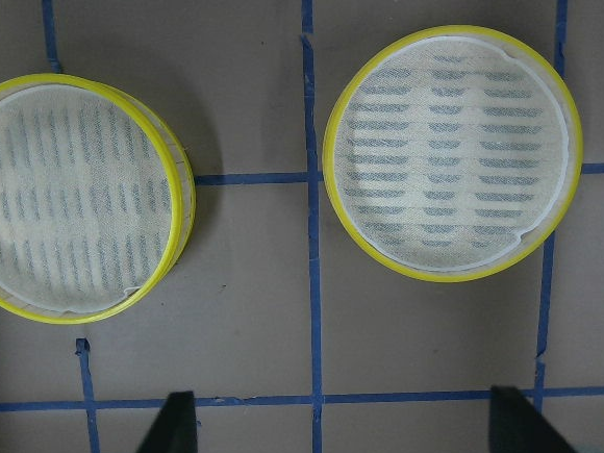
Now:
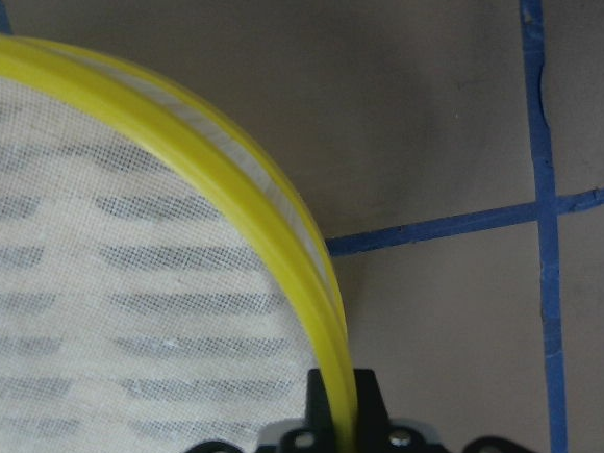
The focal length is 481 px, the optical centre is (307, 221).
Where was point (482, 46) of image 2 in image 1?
[284, 89]
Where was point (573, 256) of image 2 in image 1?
[325, 205]
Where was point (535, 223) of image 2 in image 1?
[306, 183]
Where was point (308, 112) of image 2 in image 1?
[196, 108]
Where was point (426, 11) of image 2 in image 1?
[258, 69]
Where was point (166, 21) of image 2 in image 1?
[132, 53]
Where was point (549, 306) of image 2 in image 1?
[312, 231]
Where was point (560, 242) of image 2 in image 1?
[319, 195]
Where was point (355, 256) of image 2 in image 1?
[212, 187]
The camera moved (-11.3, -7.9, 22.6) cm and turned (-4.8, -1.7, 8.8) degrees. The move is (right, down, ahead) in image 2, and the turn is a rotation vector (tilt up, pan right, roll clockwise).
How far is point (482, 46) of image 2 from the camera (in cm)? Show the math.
Match in image 1: (284, 89)
Lens distortion: small
Corrected for the turn = (284, 89) rotated by (4.8, 1.7, -8.8) degrees = (274, 49)
Parallax in x = 274 - 482 = -208 px
Pixels from centre = 274 - 307 = -33 px
Depth = (focal length · move right - pixels from centre · move ahead) / parallax = (481 · (-11.3) - (-33) · 22.6) / (-208) = (-5435.3 - (-745.8)) / (-208) = -4689.5 / (-208) = 22.5 cm
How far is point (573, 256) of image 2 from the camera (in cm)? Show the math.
Match in image 1: (325, 205)
Lens distortion: small
Corrected for the turn = (325, 205) rotated by (4.8, 1.7, -8.8) degrees = (334, 161)
Parallax in x = 334 - 573 = -239 px
Pixels from centre = 334 - 307 = 27 px
Depth = (focal length · move right - pixels from centre · move ahead) / parallax = (481 · (-11.3) - 27 · 22.6) / (-239) = (-5435.3 - 610.2) / (-239) = -6045.5 / (-239) = 25.3 cm
